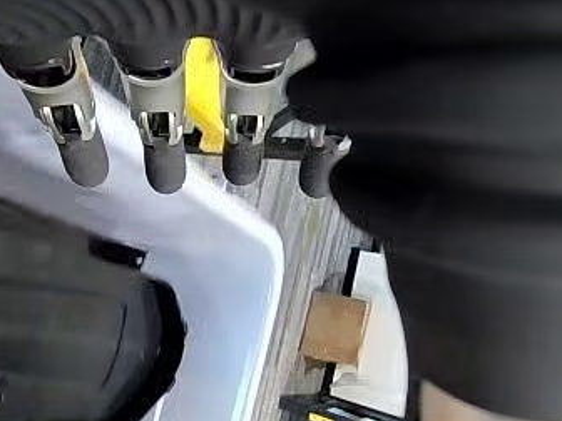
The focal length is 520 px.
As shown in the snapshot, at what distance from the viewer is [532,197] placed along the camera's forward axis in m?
0.05

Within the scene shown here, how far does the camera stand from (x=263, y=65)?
0.443 feet

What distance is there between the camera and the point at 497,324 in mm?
58

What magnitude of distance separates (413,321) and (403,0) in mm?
35

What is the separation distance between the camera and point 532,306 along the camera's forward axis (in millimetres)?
55

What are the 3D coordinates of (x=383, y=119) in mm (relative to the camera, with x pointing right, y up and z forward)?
(10, 9, 59)

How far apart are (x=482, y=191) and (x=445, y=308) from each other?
0.045ft

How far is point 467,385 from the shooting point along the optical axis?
62 millimetres

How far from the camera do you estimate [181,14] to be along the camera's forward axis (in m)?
0.09

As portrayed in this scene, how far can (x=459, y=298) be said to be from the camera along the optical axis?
5.9 cm

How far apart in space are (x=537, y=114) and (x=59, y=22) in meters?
0.07

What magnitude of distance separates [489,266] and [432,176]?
1.1cm

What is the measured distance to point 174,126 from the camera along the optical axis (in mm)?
169

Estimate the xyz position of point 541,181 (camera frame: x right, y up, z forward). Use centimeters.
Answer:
(2.3, 0.2, 5.3)

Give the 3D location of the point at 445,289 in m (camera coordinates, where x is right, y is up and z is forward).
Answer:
(0.017, -0.009, 0.060)

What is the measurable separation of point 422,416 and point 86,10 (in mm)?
79

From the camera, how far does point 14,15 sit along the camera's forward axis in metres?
0.09
